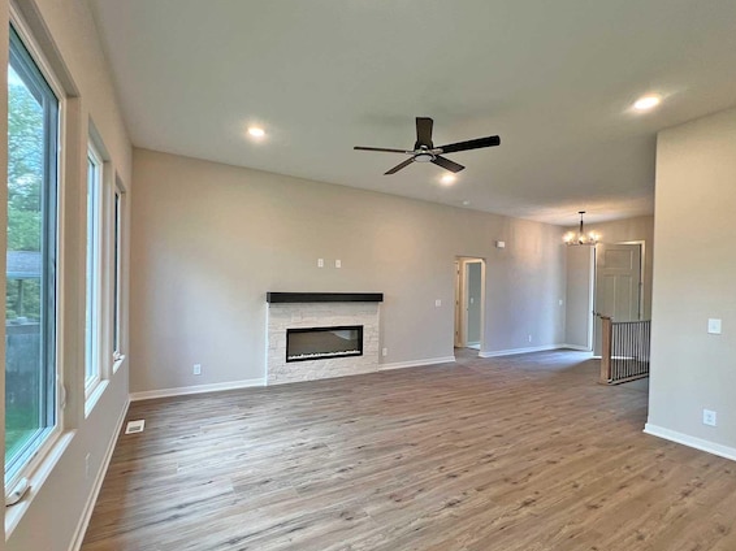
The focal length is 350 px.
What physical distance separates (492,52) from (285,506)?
3269 mm

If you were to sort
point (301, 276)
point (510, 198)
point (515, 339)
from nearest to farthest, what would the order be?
1. point (301, 276)
2. point (510, 198)
3. point (515, 339)

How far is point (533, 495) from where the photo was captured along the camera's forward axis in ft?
7.72

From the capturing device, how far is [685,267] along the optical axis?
3.38 meters

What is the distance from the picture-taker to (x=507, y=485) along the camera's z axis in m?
2.48

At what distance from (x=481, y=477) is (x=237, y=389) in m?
3.28

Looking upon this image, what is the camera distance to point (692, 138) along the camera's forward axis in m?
3.38

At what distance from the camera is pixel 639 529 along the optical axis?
206 cm

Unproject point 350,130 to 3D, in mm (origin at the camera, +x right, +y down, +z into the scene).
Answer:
(-190, -1469, 3626)

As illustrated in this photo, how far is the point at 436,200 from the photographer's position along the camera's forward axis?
6586 mm

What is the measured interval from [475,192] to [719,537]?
15.9 feet

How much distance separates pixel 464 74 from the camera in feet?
8.84

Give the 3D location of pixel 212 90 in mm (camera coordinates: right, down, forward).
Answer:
(-1287, -1519, 2894)

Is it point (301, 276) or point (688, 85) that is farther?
point (301, 276)

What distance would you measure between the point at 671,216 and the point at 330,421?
3.88m

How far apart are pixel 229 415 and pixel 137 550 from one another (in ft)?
6.35

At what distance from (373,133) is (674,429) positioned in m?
4.10

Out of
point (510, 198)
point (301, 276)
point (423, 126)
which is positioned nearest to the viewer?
point (423, 126)

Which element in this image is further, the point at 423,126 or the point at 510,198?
the point at 510,198

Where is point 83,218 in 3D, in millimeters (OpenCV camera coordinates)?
(-1578, -310, 1885)

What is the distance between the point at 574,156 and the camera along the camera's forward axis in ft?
14.0

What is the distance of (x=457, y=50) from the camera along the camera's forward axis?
2.42m

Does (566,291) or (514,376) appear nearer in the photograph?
(514,376)
